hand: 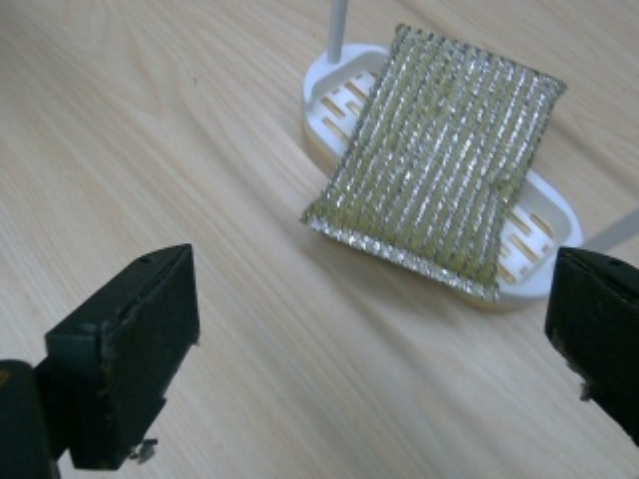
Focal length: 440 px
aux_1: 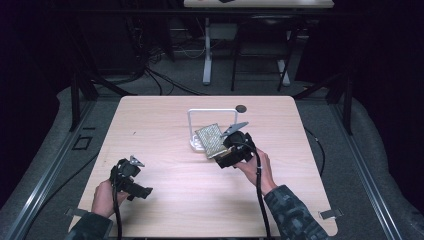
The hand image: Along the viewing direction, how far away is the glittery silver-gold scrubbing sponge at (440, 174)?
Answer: ~7.8 inches.
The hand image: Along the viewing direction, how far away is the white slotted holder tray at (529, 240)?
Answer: ~8.3 inches.
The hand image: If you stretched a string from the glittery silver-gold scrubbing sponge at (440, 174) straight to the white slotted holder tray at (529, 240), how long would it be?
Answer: ~2.3 inches.
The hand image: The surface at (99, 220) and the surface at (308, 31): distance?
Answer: ~6.7 inches.
